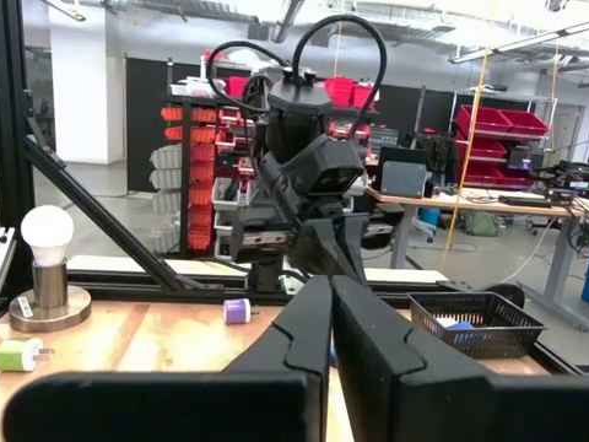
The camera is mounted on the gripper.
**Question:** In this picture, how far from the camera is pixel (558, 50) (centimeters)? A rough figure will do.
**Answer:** 473

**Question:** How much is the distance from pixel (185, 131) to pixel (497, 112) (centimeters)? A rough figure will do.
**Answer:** 380

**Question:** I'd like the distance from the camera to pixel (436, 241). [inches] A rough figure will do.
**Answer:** 157

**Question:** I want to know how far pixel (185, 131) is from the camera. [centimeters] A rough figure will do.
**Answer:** 246

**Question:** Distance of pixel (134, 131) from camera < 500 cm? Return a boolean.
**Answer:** True

